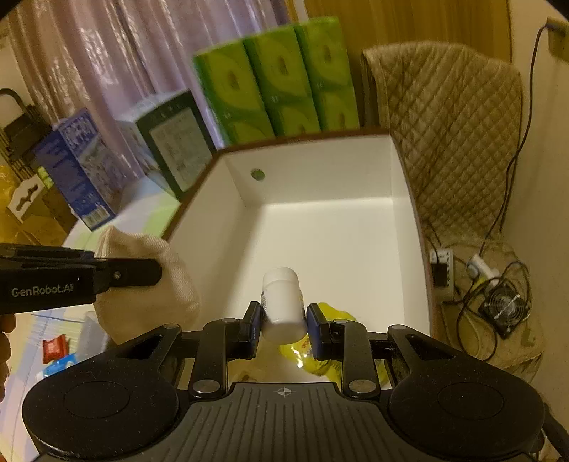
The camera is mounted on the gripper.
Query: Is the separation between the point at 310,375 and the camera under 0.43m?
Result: Yes.
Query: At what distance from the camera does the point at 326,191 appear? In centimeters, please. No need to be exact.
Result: Around 39cm.
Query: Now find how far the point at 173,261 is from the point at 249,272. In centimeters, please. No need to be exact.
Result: Around 17cm.
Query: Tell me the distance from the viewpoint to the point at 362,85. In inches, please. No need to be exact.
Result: Around 18in.
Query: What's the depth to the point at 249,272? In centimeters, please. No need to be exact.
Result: Around 35cm.
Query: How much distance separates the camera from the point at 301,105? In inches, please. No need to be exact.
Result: Around 16in.
